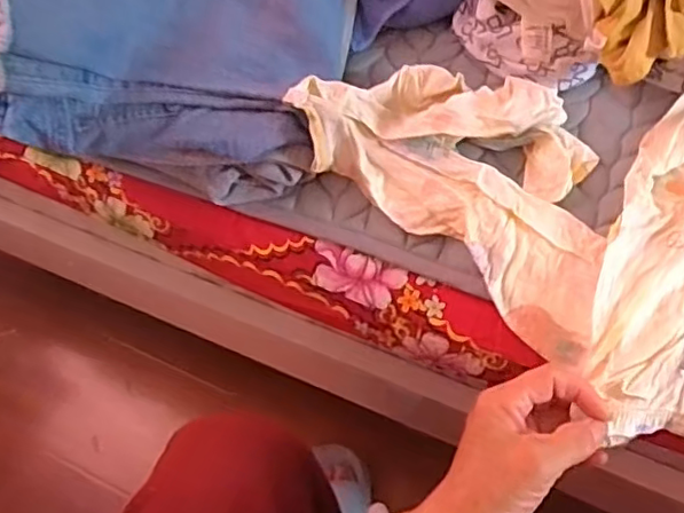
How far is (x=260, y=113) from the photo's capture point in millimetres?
522

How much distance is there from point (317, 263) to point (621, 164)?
24.6cm

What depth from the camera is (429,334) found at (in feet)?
1.632

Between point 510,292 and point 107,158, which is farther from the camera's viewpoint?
point 107,158

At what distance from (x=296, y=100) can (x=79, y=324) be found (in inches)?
45.18

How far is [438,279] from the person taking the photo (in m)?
0.488

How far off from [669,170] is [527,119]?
0.366ft

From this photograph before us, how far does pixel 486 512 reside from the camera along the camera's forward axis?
36.4cm

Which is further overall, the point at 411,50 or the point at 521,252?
the point at 411,50

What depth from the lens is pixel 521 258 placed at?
0.456 m

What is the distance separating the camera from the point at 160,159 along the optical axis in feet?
1.838

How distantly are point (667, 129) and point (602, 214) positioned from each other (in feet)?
0.303

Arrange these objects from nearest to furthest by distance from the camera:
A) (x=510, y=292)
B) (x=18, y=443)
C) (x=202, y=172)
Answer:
(x=510, y=292) < (x=202, y=172) < (x=18, y=443)

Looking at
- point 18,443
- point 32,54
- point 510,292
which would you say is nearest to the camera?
point 510,292

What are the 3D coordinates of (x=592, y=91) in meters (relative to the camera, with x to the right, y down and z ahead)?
(0.211, -0.139, 0.532)

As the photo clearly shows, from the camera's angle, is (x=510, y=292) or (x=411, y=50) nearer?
(x=510, y=292)

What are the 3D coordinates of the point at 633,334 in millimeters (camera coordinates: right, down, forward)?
(187, 50, 412)

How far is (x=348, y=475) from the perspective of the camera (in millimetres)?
895

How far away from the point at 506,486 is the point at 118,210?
0.414 m

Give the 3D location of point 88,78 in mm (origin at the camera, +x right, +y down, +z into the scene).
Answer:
(-193, -140, 543)

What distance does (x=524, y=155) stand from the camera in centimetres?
50.0

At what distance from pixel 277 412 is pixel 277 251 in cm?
70.9

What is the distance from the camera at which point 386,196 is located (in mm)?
502
